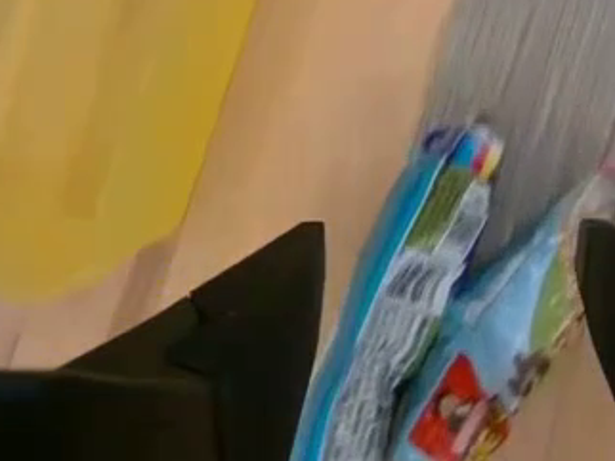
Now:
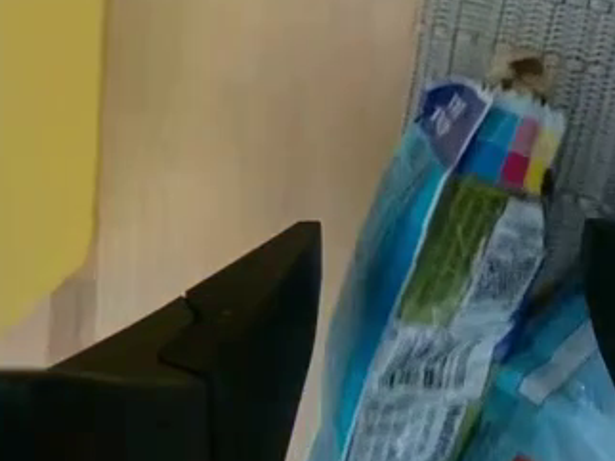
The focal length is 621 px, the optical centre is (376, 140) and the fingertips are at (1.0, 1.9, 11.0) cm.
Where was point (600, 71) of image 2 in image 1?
[522, 127]
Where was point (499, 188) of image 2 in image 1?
[469, 171]
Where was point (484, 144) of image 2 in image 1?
[464, 148]
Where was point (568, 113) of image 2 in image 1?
[504, 144]
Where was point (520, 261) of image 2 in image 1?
[475, 217]
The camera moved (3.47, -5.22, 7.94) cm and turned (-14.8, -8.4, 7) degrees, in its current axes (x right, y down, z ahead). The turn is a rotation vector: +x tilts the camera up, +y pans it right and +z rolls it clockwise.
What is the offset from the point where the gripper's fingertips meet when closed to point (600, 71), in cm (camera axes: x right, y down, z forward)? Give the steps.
Same point in image 1: (522, 127)
Lens distortion: small
Corrected for the turn = (522, 127) rotated by (14.8, 8.4, -7) degrees = (618, -68)
Parallax in y = -68 - 71 = -139 px
Pixels from centre = -68 - 140 = -208 px
Depth = (focal length * move down - pixels from centre * move ahead) / parallax = (621 * (-5.22) - (-208) * 7.94) / (-139) = (-3241.62 - (-1651.52)) / (-139) = -1590.1 / (-139) = 11.4 cm
Right of the camera = (x - centre x) * depth / focal length = (600 - 376) * 11.4 / 621 = 4.1 cm
Down from the camera = (y - centre y) * depth / focal length = (71 - 140) * 11.4 / 621 = -1.3 cm
Offset = (right, down, depth) - fingertips = (4.1, -1.3, 11.4) - (1.0, 1.9, 11.0) = (3.1, -3.2, 0.4) cm
Would closing now pinch that exact spot? no
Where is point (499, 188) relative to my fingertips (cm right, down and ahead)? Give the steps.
Same point in image 1: (469, 171)
Lens distortion: small
Corrected for the turn = (469, 171) rotated by (14.8, 8.4, -7) degrees = (562, -11)
Parallax in y = -11 - 188 = -199 px
Pixels from centre = -11 - 140 = -151 px
Depth = (focal length * move down - pixels from centre * move ahead) / parallax = (621 * (-5.22) - (-151) * 7.94) / (-199) = (-3241.62 - (-1198.94)) / (-199) = -2042.68 / (-199) = 10.3 cm
Right of the camera = (x - centre x) * depth / focal length = (499 - 376) * 10.3 / 621 = 2.0 cm
Down from the camera = (y - centre y) * depth / focal length = (188 - 140) * 10.3 / 621 = 0.8 cm
Offset = (right, down, depth) - fingertips = (2.0, 0.8, 10.3) - (1.0, 1.9, 11.0) = (1.0, -1.1, -0.7) cm
Would closing now pinch that exact spot? maybe
